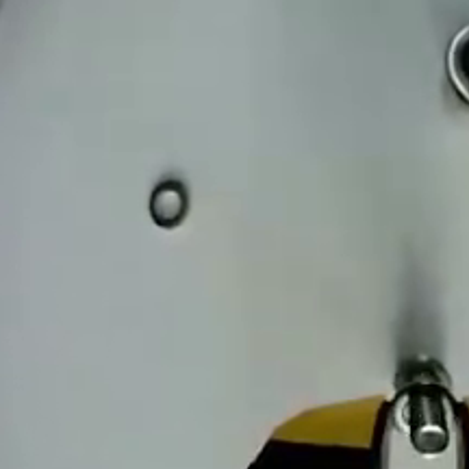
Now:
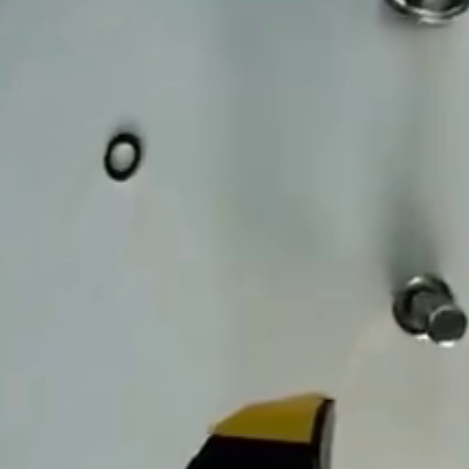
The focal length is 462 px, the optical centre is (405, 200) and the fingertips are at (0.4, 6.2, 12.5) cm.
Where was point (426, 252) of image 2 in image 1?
[444, 337]
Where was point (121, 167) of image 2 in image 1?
[166, 215]
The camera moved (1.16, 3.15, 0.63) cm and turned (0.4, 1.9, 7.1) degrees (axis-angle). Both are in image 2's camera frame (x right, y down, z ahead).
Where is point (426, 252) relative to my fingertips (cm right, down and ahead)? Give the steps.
Same point in image 1: (444, 337)
Lens distortion: small
Corrected for the turn = (444, 337) rotated by (-0.4, -1.9, -7.1) degrees = (446, 335)
Parallax in y = 335 - 252 = 83 px
Pixels from centre = 335 - 200 = 135 px
Depth = (focal length * move down - pixels from centre * move ahead) / parallax = (462 * 3.15 - 135 * 0.63) / 83 = (1455.3 - 85.05) / 83 = 1370.25 / 83 = 16.5 cm
Right of the camera = (x - centre x) * depth / focal length = (426 - 405) * 16.5 / 462 = 0.8 cm
Down from the camera = (y - centre y) * depth / focal length = (252 - 200) * 16.5 / 462 = 1.9 cm
From the fingertips = (right, down, depth) - fingertips = (0.8, 1.9, 16.5) - (0.4, 6.2, 12.5) = (0.4, -4.3, 4.0) cm
Would the fingertips close on that exact spot? no
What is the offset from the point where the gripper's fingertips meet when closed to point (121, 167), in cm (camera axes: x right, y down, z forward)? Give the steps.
Same point in image 1: (166, 215)
Lens distortion: too large to triangulate
Estimated depth ≈ 15.5 cm
Right of the camera ≈ -11.0 cm
Down from the camera ≈ -1.3 cm
From the fingertips = (right, down, depth) - fingertips = (-11.0, -1.3, 15.5) - (0.4, 6.2, 12.5) = (-11.4, -7.5, 3.0) cm
Would the fingertips close on that exact spot? no
